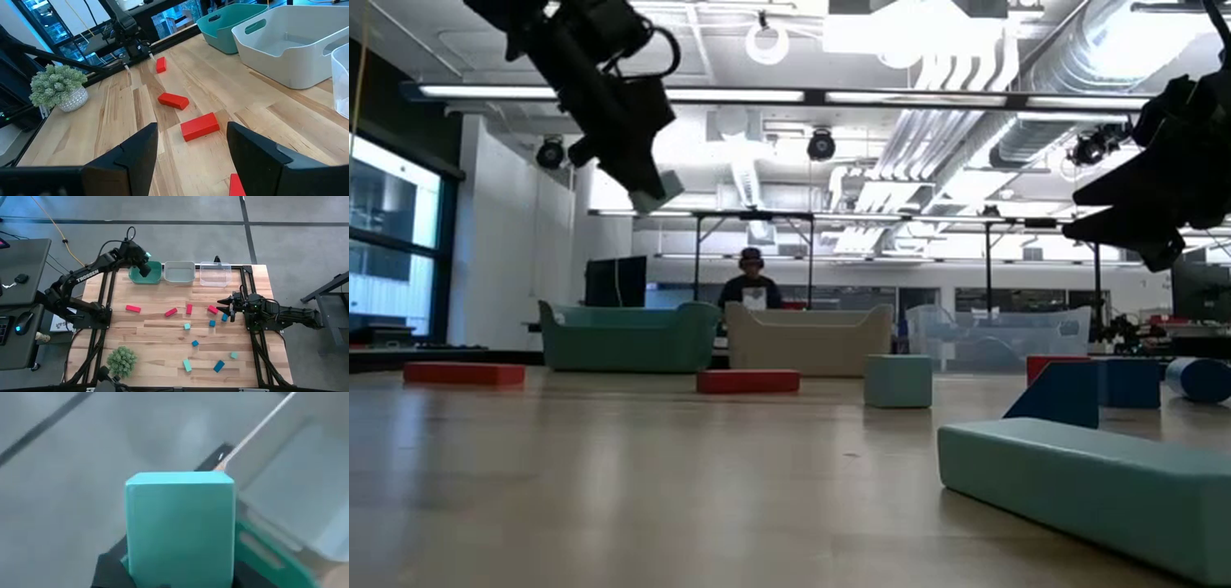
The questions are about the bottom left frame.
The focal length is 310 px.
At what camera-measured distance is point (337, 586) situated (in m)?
0.284

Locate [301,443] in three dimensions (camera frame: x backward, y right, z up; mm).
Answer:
(-373, 155, 56)

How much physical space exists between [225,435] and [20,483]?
1049mm

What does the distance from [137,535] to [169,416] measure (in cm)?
162.5

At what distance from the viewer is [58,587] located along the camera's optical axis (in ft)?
4.146

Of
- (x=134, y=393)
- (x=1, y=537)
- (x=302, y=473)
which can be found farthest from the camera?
(x=134, y=393)

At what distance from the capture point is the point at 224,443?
59.82 inches

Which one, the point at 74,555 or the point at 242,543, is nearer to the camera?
the point at 242,543

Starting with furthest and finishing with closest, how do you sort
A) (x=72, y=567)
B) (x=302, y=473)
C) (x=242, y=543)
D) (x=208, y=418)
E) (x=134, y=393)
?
1. (x=134, y=393)
2. (x=208, y=418)
3. (x=72, y=567)
4. (x=302, y=473)
5. (x=242, y=543)

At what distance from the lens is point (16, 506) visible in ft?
4.926

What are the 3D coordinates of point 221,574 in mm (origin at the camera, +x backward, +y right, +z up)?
(-83, 13, -23)

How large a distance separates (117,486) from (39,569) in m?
0.505

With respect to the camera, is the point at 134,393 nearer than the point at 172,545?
No

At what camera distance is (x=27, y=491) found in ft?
5.037

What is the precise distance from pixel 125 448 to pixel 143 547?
1543 millimetres

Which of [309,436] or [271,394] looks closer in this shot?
[309,436]

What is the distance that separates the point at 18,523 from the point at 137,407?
2.766 ft

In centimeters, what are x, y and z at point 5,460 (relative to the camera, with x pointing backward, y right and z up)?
(-165.8, -88.3, 14.9)

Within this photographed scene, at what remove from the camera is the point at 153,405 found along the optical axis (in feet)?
5.614

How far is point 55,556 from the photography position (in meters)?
1.339

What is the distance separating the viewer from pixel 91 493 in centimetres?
147.8

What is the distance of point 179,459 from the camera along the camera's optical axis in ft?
4.956

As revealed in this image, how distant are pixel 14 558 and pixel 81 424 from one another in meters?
0.774
